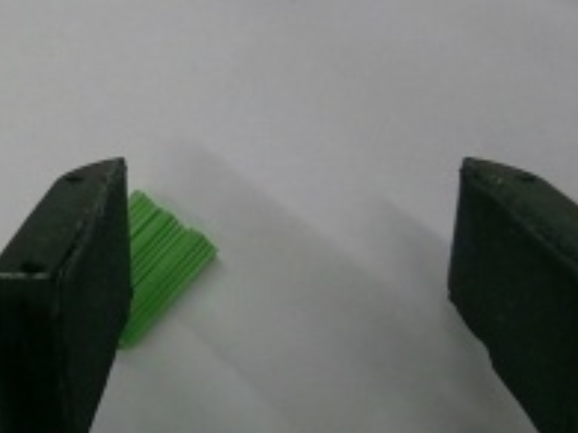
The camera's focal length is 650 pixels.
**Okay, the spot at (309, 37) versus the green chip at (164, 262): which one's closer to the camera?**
The green chip at (164, 262).

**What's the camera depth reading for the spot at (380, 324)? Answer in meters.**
0.114 meters.

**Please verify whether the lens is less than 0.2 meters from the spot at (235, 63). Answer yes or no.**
Yes.

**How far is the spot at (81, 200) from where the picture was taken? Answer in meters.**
0.078 meters.

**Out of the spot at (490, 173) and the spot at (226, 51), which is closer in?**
The spot at (490, 173).

